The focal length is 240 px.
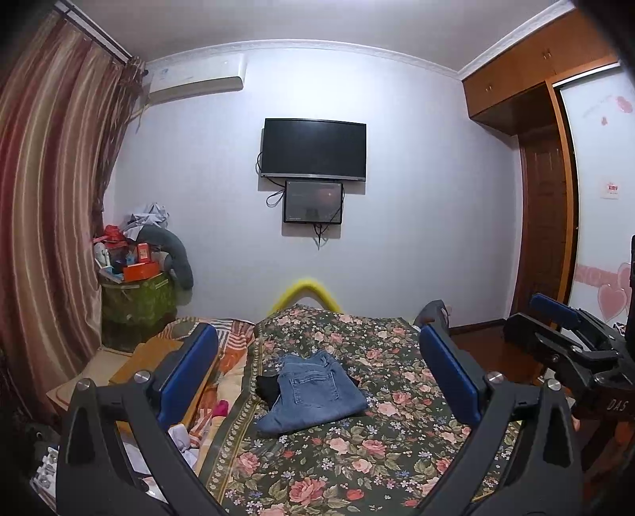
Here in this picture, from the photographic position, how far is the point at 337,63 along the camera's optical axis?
1519 millimetres

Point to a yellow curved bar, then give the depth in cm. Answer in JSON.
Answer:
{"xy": [306, 286], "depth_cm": 175.3}

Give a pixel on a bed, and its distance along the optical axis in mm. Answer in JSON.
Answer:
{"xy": [396, 449], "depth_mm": 346}

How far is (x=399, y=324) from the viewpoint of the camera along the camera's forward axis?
1040mm

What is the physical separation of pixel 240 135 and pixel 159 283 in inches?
46.98

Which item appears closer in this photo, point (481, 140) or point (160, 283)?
point (160, 283)

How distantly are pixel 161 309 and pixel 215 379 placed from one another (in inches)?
36.23

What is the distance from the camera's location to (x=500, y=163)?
1808 millimetres

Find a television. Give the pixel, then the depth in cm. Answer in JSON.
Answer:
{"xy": [312, 149], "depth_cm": 156.1}

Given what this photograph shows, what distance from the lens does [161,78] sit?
1.254 m

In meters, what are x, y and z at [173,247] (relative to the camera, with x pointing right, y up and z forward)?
(-1.010, 0.063, 1.480)

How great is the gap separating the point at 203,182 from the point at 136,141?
32.19 inches

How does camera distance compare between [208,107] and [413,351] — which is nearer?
[413,351]

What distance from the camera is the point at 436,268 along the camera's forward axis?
6.156 feet

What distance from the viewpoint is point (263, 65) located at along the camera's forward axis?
1.467 m

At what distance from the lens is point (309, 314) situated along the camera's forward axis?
1006 millimetres

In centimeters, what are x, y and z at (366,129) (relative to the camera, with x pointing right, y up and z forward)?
(34.2, 91.9, 157.6)

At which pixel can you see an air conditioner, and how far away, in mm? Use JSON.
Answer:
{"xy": [194, 81], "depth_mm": 1312}

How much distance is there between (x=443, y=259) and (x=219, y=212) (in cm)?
180.6

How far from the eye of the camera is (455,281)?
6.307ft

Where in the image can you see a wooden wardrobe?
(535, 79)

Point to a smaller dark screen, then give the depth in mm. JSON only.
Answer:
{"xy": [312, 201], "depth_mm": 1620}

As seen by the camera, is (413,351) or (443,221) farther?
(443,221)
